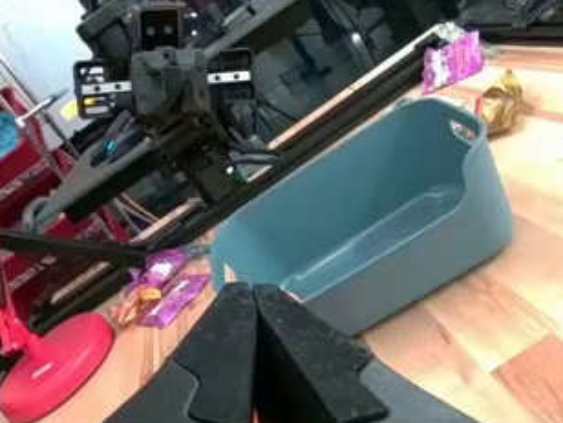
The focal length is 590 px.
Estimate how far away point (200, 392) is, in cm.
6.5
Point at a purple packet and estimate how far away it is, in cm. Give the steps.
Pixel: (187, 286)
Opposite edges: (149, 324), (198, 275)
Span in pixels = √((198 − 149)² + (324 − 275)²) = 69 px
Physical span ≈ 7.6 cm
Distance = focal length × physical span ÷ span in pixels = 590 × 7.6 ÷ 69 = 65.0 cm
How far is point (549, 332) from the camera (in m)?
0.309
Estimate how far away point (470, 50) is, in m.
0.685
